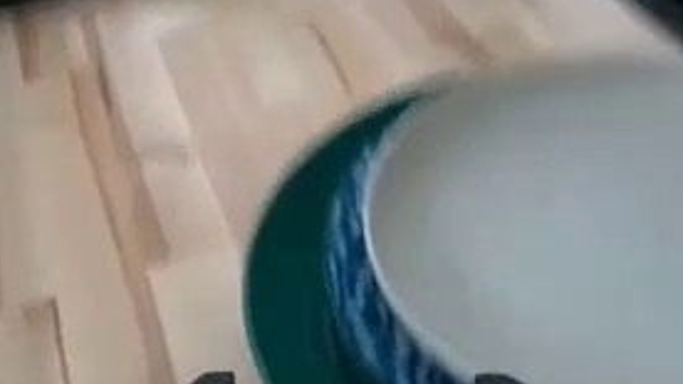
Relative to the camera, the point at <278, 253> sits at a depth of 12.9 inches.
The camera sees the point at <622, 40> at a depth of 18.9 inches.
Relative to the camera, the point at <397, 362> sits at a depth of 11.0 inches.
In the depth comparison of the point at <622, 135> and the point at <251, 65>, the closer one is the point at <622, 135>.
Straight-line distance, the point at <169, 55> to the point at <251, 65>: 2.2 inches.
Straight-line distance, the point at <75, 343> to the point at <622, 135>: 10.1 inches.
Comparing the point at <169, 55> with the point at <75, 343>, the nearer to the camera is the point at <75, 343>.
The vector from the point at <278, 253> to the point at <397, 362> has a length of 2.9 inches.
